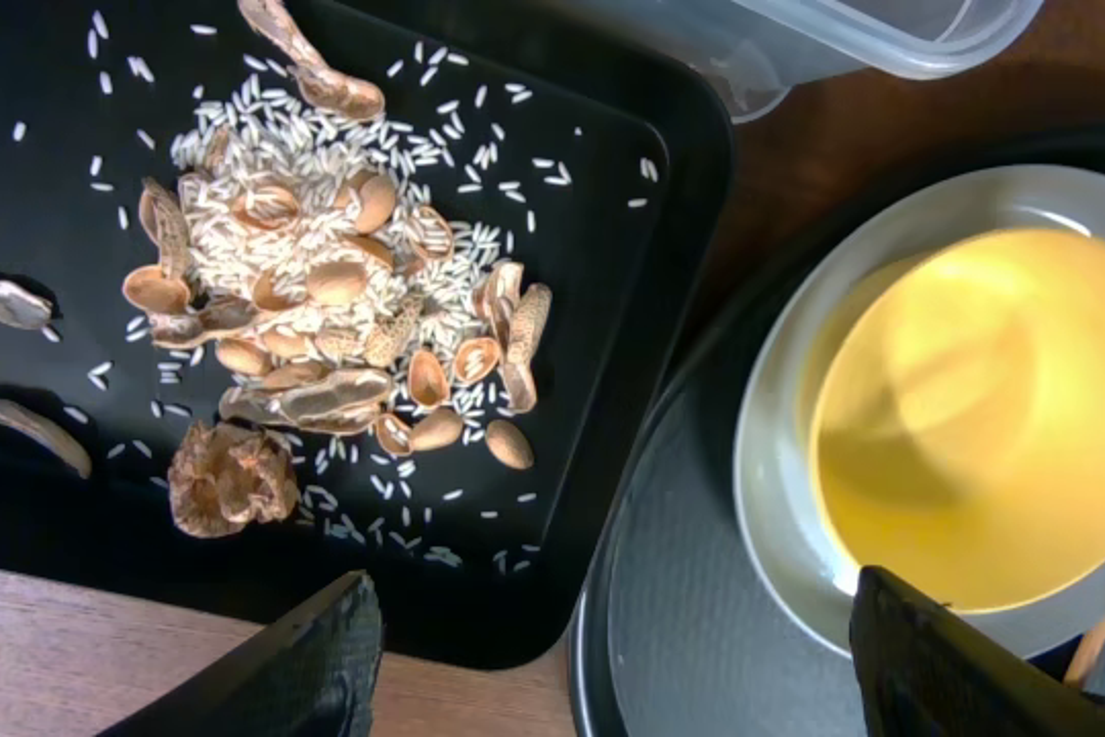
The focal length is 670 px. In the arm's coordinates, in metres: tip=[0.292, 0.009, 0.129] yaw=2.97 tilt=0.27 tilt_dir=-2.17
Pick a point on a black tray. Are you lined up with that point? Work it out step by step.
Black tray: at (80, 533)
Spot straight below the gripper: (573, 384)
Error right in the picture ≈ -0.151 m
Error up in the picture ≈ -0.038 m
Picture right, in the arm's axes = (cos(yaw), sin(yaw)) = (cos(2.97), sin(2.97)) = (-0.985, 0.171)
Picture up, in the arm's axes = (-sin(yaw), cos(yaw)) = (-0.171, -0.985)
Move = error right * picture right + error up * picture up = -0.151 * (-0.985, 0.171) + (-0.038) * (-0.171, -0.985) = (0.155, 0.012) m
New position = tip + move = (0.292, 0.009) + (0.155, 0.012) = (0.447, 0.021) m
Length of the move = sqrt(0.155^2 + 0.012^2) = 0.155 m
Lined up (within 0.02 m)? 0.155 >= 0.02, so no
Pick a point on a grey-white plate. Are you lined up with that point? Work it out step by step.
Grey-white plate: at (1063, 197)
Spot straight below the gripper: (573, 384)
Error right in the picture ≈ 0.159 m
Error up in the picture ≈ 0.064 m
Picture right, in the arm's axes = (cos(yaw), sin(yaw)) = (cos(2.97), sin(2.97)) = (-0.985, 0.171)
Picture up, in the arm's axes = (-sin(yaw), cos(yaw)) = (-0.171, -0.985)
Move = error right * picture right + error up * picture up = 0.159 * (-0.985, 0.171) + 0.064 * (-0.171, -0.985) = (-0.168, -0.036) m
New position = tip + move = (0.292, 0.009) + (-0.168, -0.036) = (0.124, -0.027) m
Length of the move = sqrt((-0.168)^2 + (-0.036)^2) = 0.172 m
Lined up (within 0.02 m)? 0.172 >= 0.02, so no
